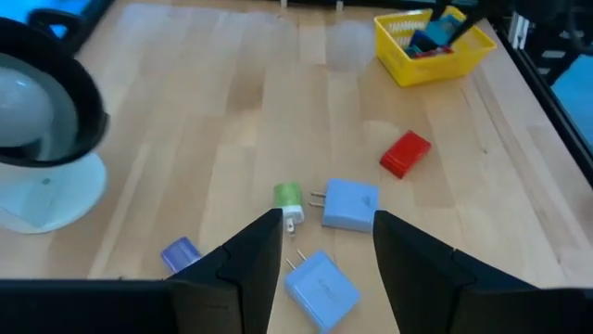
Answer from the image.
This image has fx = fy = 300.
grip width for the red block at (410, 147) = 3.2 cm
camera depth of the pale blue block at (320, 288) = 25.8 cm
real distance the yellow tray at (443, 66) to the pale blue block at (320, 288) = 36.0 cm
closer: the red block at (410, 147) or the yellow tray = the red block
